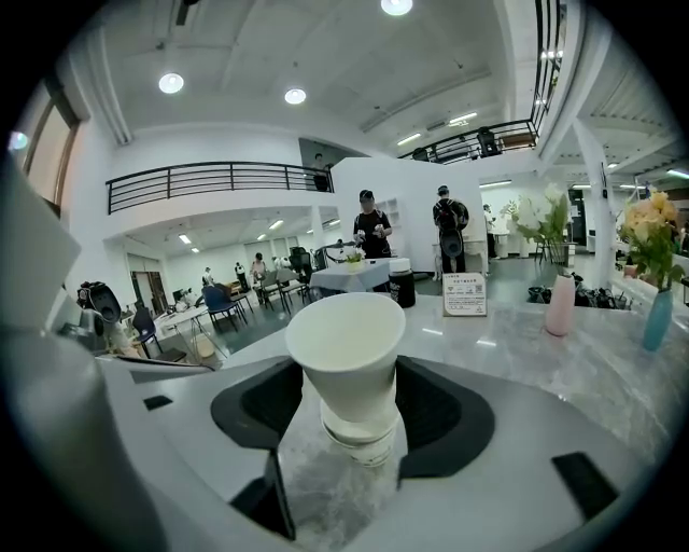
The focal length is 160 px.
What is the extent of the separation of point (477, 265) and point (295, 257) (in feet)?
12.323

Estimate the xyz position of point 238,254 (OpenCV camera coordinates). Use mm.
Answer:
(-3909, -853, 5156)

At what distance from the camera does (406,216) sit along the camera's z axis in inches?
135.42

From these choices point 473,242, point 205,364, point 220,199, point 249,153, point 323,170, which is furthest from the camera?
point 323,170

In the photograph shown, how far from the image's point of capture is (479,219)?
2535mm

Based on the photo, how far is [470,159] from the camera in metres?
3.215

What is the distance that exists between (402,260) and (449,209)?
2613 millimetres

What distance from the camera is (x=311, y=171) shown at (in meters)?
4.624

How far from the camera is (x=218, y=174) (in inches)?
114.12

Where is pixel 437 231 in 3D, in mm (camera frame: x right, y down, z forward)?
(1872, -994, 3084)

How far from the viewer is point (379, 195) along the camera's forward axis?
373.9 cm

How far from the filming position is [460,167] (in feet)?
8.369

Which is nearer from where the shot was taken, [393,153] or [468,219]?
[468,219]

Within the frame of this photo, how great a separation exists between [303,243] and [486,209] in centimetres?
603.6

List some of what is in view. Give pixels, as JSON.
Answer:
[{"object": "cups", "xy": [348, 362]}]

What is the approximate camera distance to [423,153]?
4026 mm

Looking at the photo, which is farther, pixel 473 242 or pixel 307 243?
pixel 307 243

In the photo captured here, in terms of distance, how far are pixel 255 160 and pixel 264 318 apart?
406.0cm
